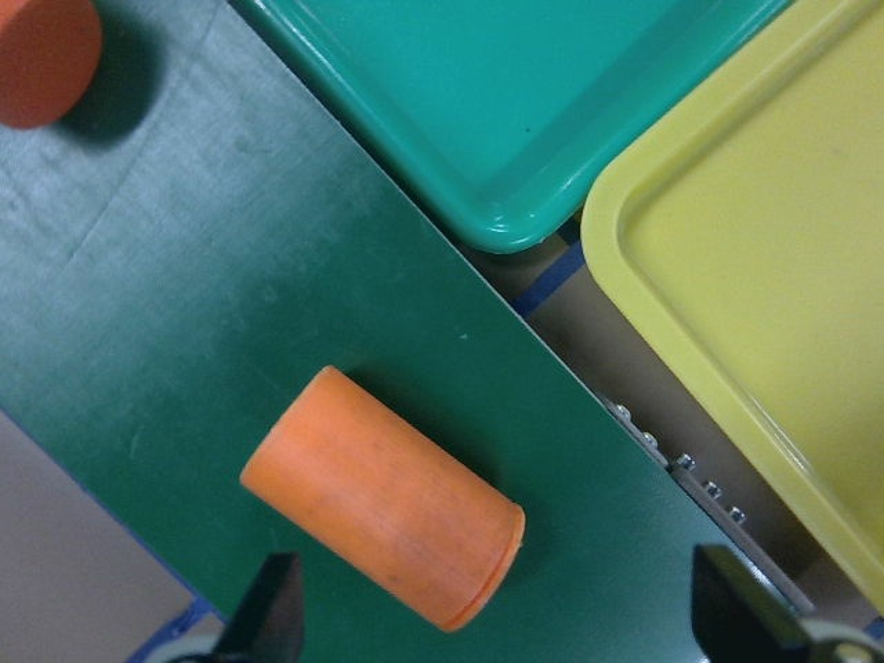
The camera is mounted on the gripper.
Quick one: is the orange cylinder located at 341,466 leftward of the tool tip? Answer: Yes.
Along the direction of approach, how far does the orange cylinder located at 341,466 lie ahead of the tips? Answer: Roughly 3 centimeters.
